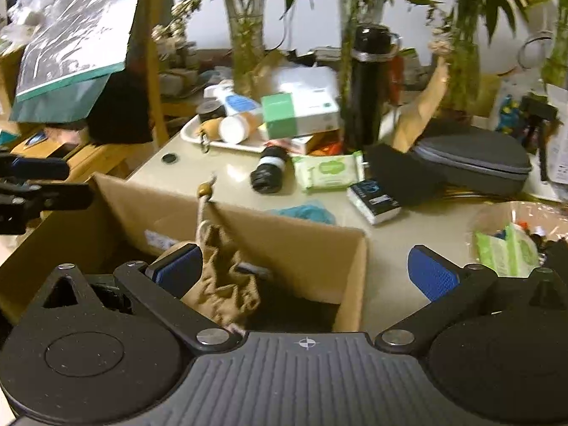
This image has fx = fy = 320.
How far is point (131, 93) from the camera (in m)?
0.744
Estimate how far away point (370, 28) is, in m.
0.443
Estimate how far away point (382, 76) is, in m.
0.483
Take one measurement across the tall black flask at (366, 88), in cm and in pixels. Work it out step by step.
Physical span ≈ 6.5 cm
Opposite edges: (350, 85), (388, 93)
Span in the image = √((388 - 350)² + (93 - 85)²) = 39 px
